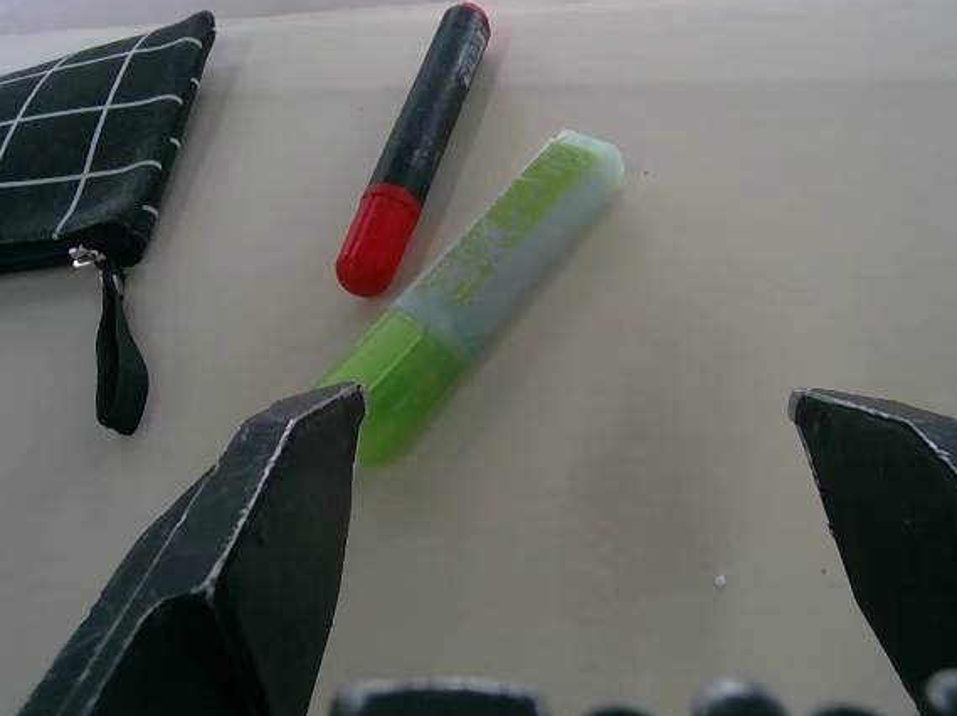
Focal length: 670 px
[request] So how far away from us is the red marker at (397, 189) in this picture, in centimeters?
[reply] approx. 19 cm
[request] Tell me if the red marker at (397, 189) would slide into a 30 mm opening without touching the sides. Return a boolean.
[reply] true
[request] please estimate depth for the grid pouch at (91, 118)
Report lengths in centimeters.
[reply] approx. 25 cm
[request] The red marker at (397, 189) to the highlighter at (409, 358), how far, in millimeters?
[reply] approx. 56 mm
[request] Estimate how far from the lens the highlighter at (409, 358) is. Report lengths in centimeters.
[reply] approx. 16 cm
